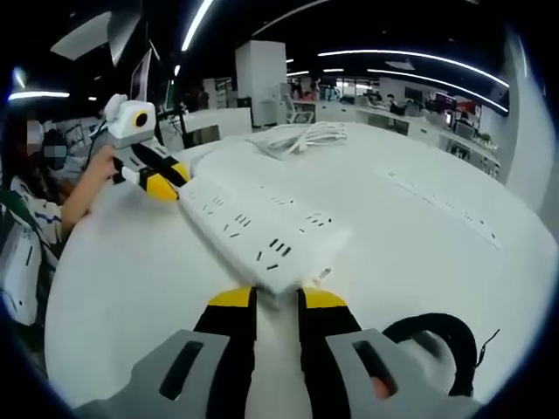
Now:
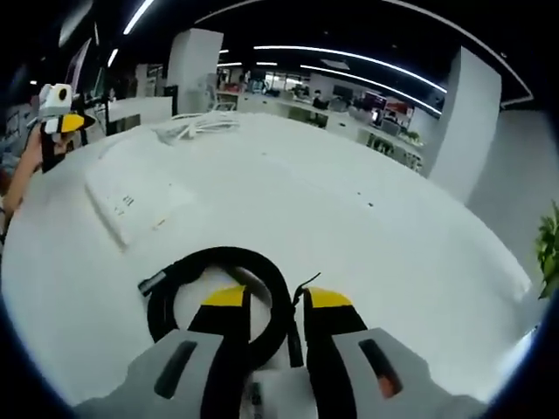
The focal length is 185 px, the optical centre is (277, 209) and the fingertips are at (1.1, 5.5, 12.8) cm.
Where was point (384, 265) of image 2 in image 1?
out of view
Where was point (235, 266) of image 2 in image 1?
[421, 329]
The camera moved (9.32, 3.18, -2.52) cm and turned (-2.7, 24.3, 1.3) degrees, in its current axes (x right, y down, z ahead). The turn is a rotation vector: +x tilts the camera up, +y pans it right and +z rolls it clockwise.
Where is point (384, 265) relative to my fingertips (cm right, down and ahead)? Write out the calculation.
In image 1: out of view, so can't triangulate
Depth by eye ≈ 16.7 cm
Right of the camera ≈ 11.4 cm
Down from the camera ≈ 6.0 cm
Offset = (right, down, depth) - fingertips = (11.4, 6.0, 16.7) - (1.1, 5.5, 12.8) = (10.3, 0.5, 3.9) cm
Between the fingers? no
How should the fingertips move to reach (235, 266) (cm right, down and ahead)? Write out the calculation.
In image 1: (421, 329)
Lens distortion: too large to triangulate
Depth by eye ≈ 14.1 cm
Right of the camera ≈ -3.4 cm
Down from the camera ≈ 4.6 cm
Offset = (right, down, depth) - fingertips = (-3.4, 4.6, 14.1) - (1.1, 5.5, 12.8) = (-4.5, -0.9, 1.3) cm
Between the fingers? maybe
